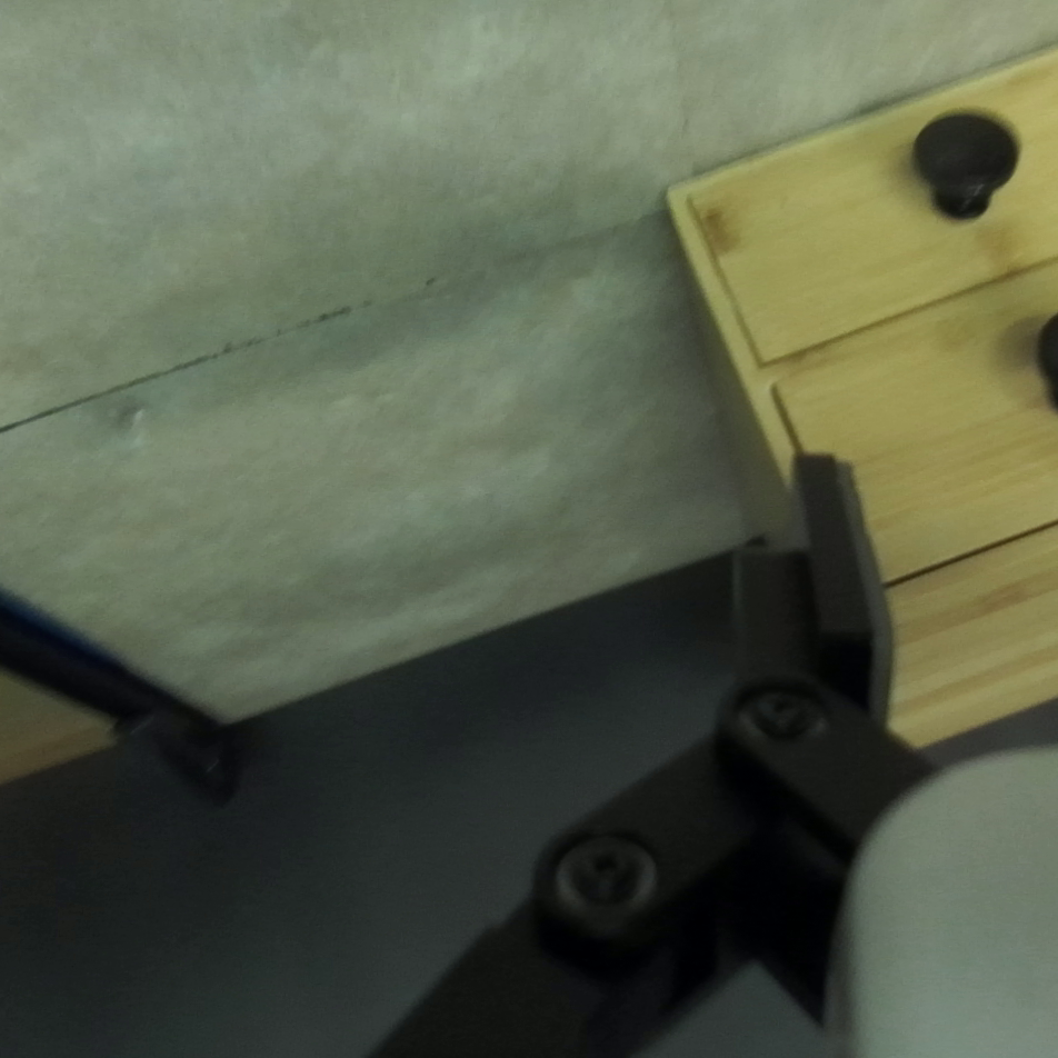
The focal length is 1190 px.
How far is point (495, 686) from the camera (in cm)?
68.8
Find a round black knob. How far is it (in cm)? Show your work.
Location: (962, 142)
Endpoints: (928, 183), (1013, 137)
Size in the image = √((1013 − 928)² + (183 − 137)²) = 97 px
True size ≈ 2.9 cm
Distance from the camera = focal length × true size ÷ size in the image = 1190 × 2.9 ÷ 97 = 35.6 cm
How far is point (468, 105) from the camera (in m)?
0.338
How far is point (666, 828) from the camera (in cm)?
10.1
